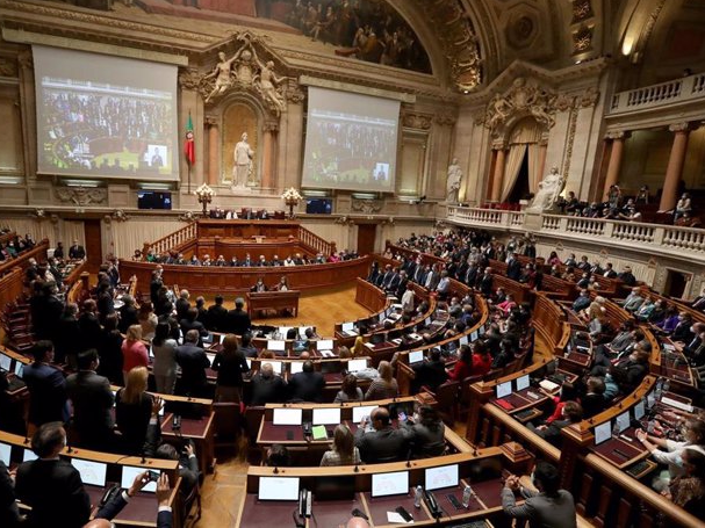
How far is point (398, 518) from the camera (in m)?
3.07
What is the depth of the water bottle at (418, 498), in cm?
328.9
